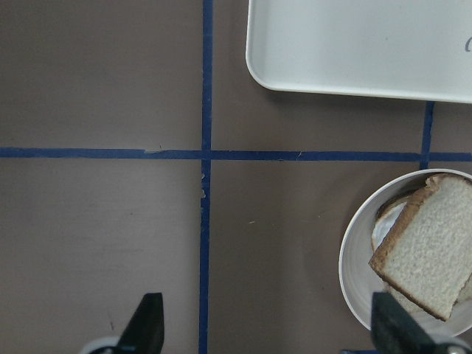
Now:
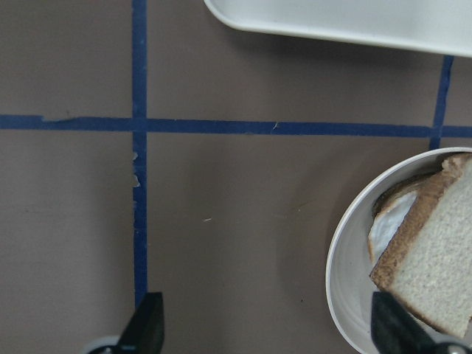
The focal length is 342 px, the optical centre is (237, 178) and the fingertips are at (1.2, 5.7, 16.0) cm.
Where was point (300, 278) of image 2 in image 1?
[321, 269]
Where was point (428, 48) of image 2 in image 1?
[413, 96]
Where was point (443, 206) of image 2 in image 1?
[424, 212]
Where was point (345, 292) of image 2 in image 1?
[356, 283]
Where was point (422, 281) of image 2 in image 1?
[410, 269]
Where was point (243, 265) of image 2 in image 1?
[278, 258]
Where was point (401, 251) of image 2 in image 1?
[391, 244]
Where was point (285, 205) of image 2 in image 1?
[309, 212]
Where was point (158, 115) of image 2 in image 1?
[218, 148]
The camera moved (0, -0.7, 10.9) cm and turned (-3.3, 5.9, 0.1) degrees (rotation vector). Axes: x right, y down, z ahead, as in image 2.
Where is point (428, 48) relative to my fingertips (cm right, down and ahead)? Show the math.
Same point in image 1: (413, 96)
Lens distortion: small
With the camera's turn undone = (413, 96) rotated by (3.3, -5.9, -0.1) degrees = (373, 79)
Disparity in x = 373 - 428 = -55 px
Pixels from centre = 373 - 237 = 136 px
Depth = (focal length × move right - pixels from centre × move ahead) / disparity = (342 × 0 - 136 × 10.9) / (-55) = (0 - 1482.4) / (-55) = -1482.4 / (-55) = 27.0 cm
Right of the camera = (x - centre x) × depth / focal length = (428 - 237) × 27.0 / 342 = 15.1 cm
Down from the camera = (y - centre y) × depth / focal length = (48 - 178) × 27.0 / 342 = -10.3 cm
Offset = (right, down, depth) - fingertips = (15.1, -10.3, 27.0) - (1.2, 5.7, 16.0) = (13.9, -16.0, 11.0) cm
If I closed now, would that point be between the fingertips? no
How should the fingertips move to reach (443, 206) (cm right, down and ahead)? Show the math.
Same point in image 1: (424, 212)
Lens distortion: small
With the camera's turn undone = (424, 212) rotated by (3.3, -5.9, -0.1) degrees = (380, 191)
Disparity in x = 380 - 443 = -63 px
Pixels from centre = 380 - 237 = 143 px
Depth = (focal length × move right - pixels from centre × move ahead) / disparity = (342 × 0 - 143 × 10.9) / (-63) = (0 - 1558.7) / (-63) = -1558.7 / (-63) = 24.7 cm
Right of the camera = (x - centre x) × depth / focal length = (443 - 237) × 24.7 / 342 = 14.9 cm
Down from the camera = (y - centre y) × depth / focal length = (206 - 178) × 24.7 / 342 = 2.0 cm
Offset = (right, down, depth) - fingertips = (14.9, 2.0, 24.7) - (1.2, 5.7, 16.0) = (13.7, -3.7, 8.7) cm
If I closed now, would that point be between the fingertips? no
